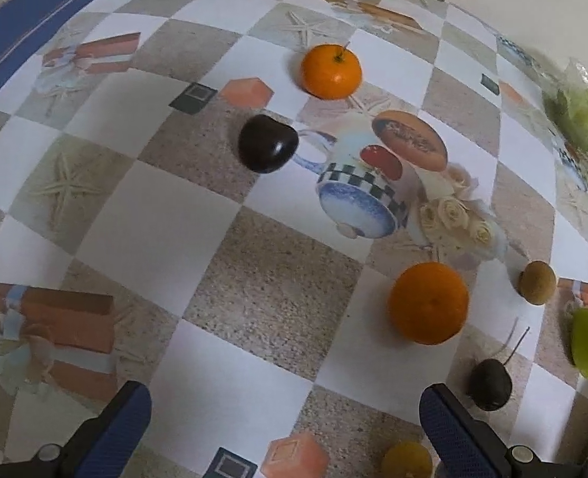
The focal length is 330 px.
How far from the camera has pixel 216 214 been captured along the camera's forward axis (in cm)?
15.5

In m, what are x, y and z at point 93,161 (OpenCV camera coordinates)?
(-0.112, -0.049, 0.156)

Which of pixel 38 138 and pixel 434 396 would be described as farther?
pixel 38 138

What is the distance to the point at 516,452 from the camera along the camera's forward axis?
0.186ft

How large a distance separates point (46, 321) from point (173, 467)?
0.095m

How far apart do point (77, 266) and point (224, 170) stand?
9.0 cm

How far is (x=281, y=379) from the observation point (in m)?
0.134

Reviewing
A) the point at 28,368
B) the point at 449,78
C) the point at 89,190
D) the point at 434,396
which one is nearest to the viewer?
the point at 434,396

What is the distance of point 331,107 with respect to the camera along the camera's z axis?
7.40 inches

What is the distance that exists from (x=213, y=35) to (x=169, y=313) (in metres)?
0.194

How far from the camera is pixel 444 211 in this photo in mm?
176

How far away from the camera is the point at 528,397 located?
5.79 inches

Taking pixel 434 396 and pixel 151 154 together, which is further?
pixel 151 154

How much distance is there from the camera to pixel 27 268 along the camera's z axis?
130 mm

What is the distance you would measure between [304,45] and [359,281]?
17.1 cm

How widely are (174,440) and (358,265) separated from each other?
12.1cm

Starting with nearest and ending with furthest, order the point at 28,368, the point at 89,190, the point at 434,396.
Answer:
the point at 434,396
the point at 28,368
the point at 89,190

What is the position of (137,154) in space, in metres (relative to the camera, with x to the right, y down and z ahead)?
(-0.085, -0.049, 0.160)

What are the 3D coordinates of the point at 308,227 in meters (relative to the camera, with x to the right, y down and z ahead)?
(0.007, -0.006, 0.160)

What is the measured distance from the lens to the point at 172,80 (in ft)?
0.592

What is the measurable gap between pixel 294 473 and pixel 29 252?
0.178 m

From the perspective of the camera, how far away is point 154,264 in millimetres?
142
